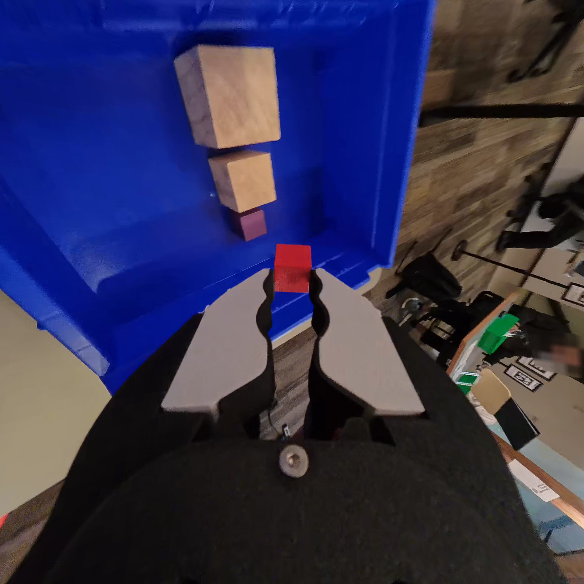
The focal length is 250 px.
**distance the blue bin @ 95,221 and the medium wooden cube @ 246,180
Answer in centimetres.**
Just about 12.0 centimetres.

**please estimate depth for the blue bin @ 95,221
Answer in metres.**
Depth: 0.187 metres.

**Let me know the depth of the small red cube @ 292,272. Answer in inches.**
Close to 5.3 inches.

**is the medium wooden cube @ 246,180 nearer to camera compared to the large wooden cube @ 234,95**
no

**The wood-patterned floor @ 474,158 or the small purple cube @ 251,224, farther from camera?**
The farther one is the wood-patterned floor.

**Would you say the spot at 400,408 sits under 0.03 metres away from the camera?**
no

